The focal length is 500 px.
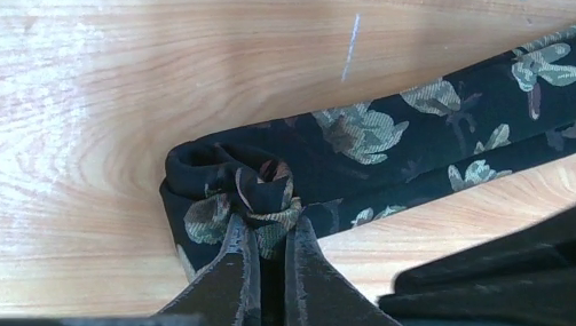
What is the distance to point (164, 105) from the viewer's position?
0.528ft

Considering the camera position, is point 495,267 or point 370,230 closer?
point 495,267

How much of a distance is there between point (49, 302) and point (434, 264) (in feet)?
0.427

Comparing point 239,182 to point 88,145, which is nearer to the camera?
point 239,182

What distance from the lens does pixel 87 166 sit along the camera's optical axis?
15.9 cm

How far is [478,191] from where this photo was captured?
208 mm

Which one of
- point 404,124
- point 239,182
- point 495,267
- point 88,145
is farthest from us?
point 404,124

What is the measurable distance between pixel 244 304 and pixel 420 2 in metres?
0.135

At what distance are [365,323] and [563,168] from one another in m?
0.181

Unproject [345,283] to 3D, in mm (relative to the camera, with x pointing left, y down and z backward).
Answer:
(-11, 23, -93)

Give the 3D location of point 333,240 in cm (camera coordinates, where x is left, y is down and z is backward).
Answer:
(-1.8, 3.1, -19.4)

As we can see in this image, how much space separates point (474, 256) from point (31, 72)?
5.22 inches

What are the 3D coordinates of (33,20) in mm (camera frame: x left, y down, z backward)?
(74, -42, -143)

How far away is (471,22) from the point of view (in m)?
0.184

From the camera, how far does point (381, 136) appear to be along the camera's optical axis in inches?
7.04

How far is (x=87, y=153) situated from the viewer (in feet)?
0.520

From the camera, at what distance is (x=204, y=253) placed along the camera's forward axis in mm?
151

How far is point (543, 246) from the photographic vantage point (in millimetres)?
94

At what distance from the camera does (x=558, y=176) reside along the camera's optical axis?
0.716ft

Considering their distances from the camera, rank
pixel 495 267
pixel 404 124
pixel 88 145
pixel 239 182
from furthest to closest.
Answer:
pixel 404 124, pixel 88 145, pixel 239 182, pixel 495 267

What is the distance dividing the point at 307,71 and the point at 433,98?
4.9 cm

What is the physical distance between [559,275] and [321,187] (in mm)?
96
